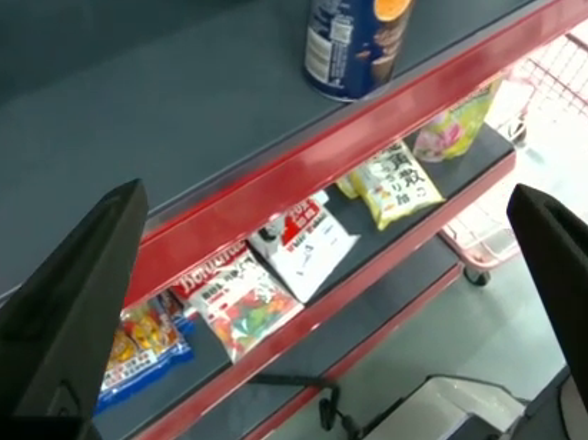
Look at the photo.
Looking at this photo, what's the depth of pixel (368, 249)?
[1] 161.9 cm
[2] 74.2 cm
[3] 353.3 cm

2

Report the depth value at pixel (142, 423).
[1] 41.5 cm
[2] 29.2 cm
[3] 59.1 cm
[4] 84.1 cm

3

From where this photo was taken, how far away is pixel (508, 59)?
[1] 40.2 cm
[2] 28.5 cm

1

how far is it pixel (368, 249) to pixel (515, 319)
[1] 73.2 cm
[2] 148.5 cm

1

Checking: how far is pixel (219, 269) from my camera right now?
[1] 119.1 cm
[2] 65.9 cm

2

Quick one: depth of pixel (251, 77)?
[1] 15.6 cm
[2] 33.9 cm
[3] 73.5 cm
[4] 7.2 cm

2

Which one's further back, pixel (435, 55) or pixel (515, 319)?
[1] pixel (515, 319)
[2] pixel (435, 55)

1

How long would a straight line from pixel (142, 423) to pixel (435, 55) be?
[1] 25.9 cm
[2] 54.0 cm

2

